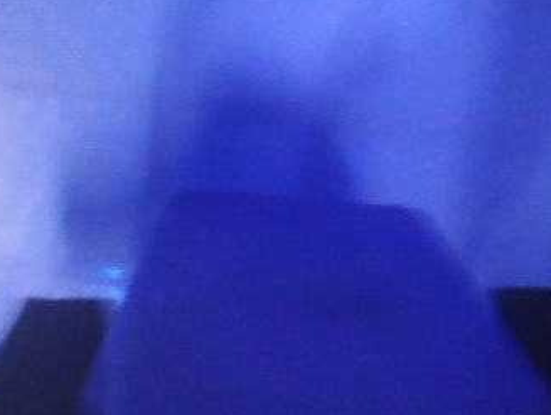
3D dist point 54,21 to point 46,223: 36 mm
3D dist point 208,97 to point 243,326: 64 mm
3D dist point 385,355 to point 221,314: 19 mm
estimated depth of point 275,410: 80 mm
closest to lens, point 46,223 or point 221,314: Point 221,314
